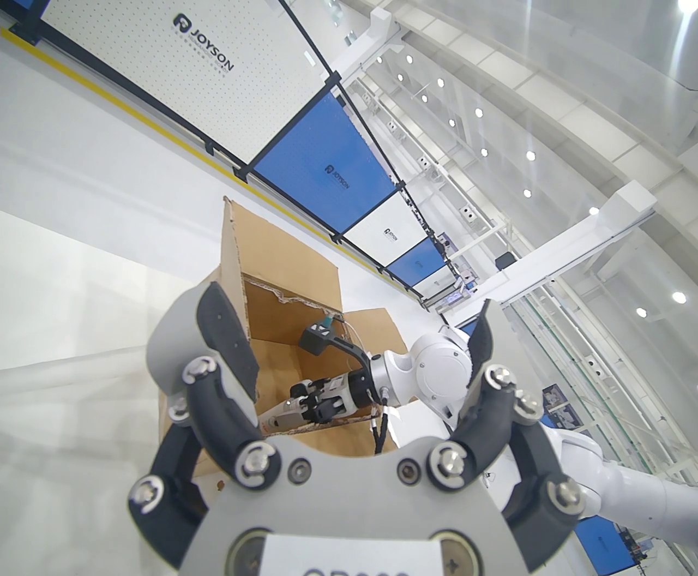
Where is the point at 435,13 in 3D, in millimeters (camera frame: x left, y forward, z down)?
(-1630, 4782, -5487)

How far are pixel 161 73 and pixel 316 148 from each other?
1.193 meters

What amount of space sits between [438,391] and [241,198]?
86.74 inches

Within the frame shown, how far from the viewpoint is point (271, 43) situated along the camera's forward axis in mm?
1632

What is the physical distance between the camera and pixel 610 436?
5.040 meters

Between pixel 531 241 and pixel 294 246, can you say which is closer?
pixel 294 246

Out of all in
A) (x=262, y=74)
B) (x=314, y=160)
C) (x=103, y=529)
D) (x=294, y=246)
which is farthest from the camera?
(x=314, y=160)

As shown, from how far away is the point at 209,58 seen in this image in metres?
1.579

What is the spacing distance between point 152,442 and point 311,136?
8.059 ft

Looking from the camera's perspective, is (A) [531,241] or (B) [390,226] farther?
(A) [531,241]

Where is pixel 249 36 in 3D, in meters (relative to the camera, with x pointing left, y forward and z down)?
(0.670, 1.562, -1.617)

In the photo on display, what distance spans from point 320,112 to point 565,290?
6.772 metres

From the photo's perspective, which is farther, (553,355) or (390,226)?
(553,355)

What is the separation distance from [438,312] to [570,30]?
517.9 centimetres

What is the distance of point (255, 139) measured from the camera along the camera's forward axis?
2089 mm

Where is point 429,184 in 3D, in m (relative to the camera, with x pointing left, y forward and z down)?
(-1.822, 6.207, -2.510)

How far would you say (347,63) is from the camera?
494.4 centimetres

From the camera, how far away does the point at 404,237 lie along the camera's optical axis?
3.869 metres

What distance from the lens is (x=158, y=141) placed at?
64.81 inches

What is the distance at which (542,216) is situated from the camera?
5742 millimetres

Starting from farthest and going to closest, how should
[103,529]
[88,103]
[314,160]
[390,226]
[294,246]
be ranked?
[390,226] → [314,160] → [88,103] → [294,246] → [103,529]

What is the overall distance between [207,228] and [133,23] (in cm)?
124.7

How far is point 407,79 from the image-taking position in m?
6.105
